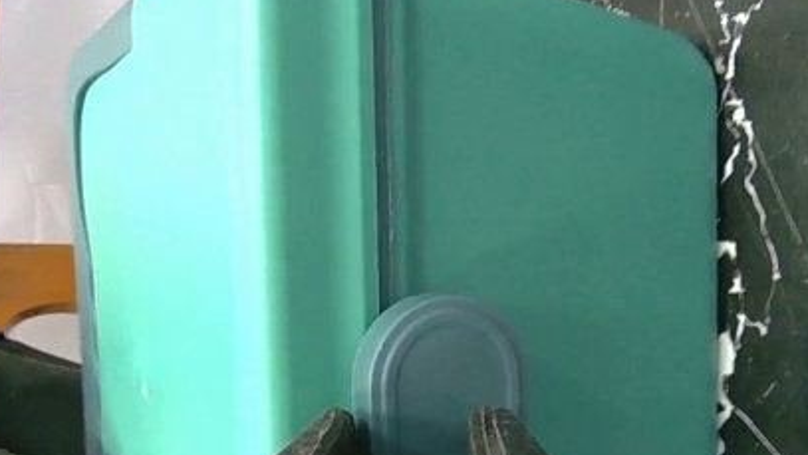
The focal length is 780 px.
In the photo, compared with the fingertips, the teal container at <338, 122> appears higher.
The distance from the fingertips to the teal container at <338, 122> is 5.9 cm.
